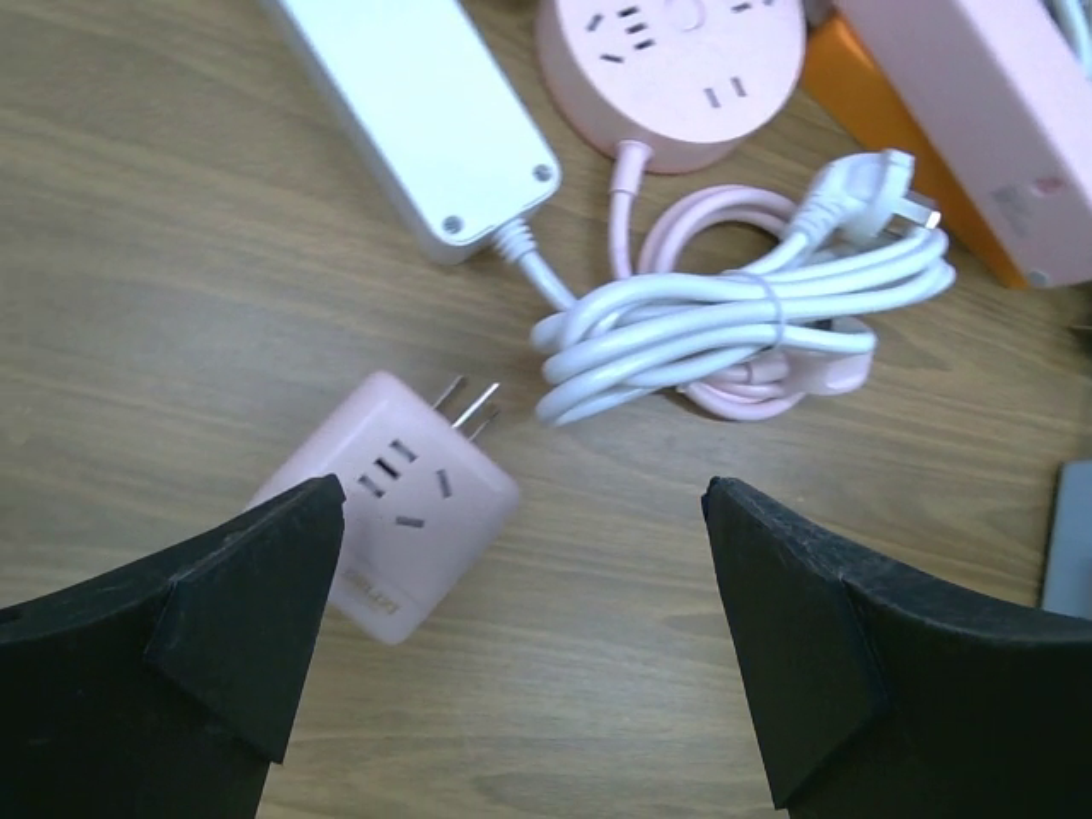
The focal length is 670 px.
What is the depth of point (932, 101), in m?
0.250
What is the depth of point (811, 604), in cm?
9.4
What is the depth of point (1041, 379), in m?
0.318
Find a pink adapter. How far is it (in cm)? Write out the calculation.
Pixel: (396, 512)
Edge pixels: (333, 413), (477, 557)
Span in the image = √((477 − 333)² + (557 − 413)²) = 204 px
Actual span ≈ 5.5 cm
Depth = focal length × actual span / span in the image = 670 × 5.5 / 204 = 18.1 cm
